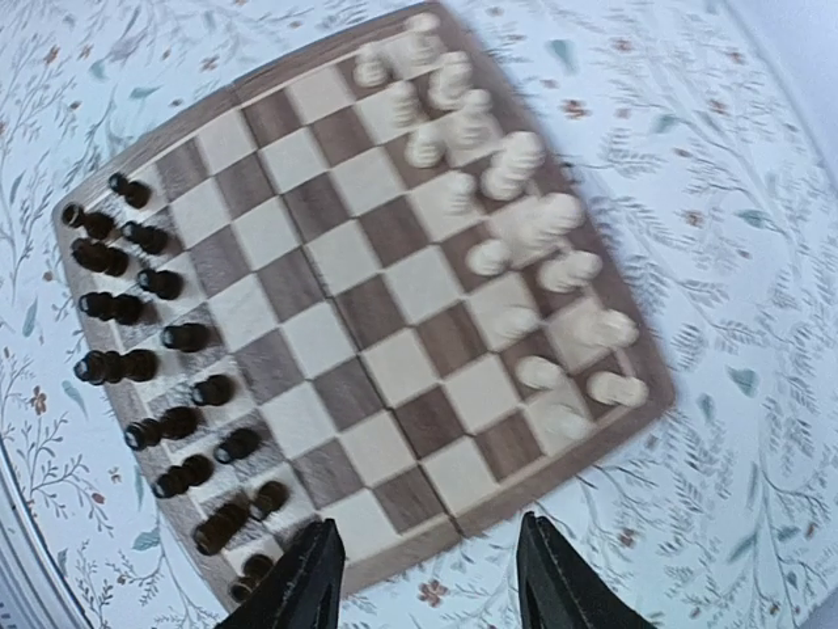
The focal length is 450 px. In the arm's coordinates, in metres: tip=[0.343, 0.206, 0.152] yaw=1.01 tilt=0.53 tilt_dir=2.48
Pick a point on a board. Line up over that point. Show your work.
Board: at (318, 249)
Where the gripper would land: (411, 440)
Gap right in the picture ≈ -0.044 m
Gap up in the picture ≈ 0.095 m
Picture right, in the arm's axes = (cos(yaw), sin(yaw)) = (cos(1.01), sin(1.01)) = (0.532, 0.847)
Picture up, in the arm's axes = (-sin(yaw), cos(yaw)) = (-0.847, 0.532)
Move = gap right × picture right + gap up × picture up = -0.044 × (0.532, 0.847) + 0.095 × (-0.847, 0.532) = (-0.104, 0.013) m
Target = tip + move = (0.343, 0.206) + (-0.104, 0.013) = (0.239, 0.219) m
Length of the move = √((-0.104)² + 0.013²) = 0.105 m
Already lined up (within 0.02 m)? 0.105 ≥ 0.02, so no
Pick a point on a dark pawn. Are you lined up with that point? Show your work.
Dark pawn: at (97, 223)
Where the gripper would land: (411, 440)
Gap right in the picture ≈ -0.177 m
Gap up in the picture ≈ 0.117 m
Picture right, in the arm's axes = (cos(yaw), sin(yaw)) = (cos(1.01), sin(1.01)) = (0.532, 0.847)
Picture up, in the arm's axes = (-sin(yaw), cos(yaw)) = (-0.847, 0.532)
Move = gap right × picture right + gap up × picture up = -0.177 × (0.532, 0.847) + 0.117 × (-0.847, 0.532) = (-0.193, -0.088) m
Target = tip + move = (0.343, 0.206) + (-0.193, -0.088) = (0.150, 0.118) m
Length of the move = √((-0.193)² + (-0.088)²) = 0.212 m
Lined up (within 0.02 m)? 0.212 ≥ 0.02, so no
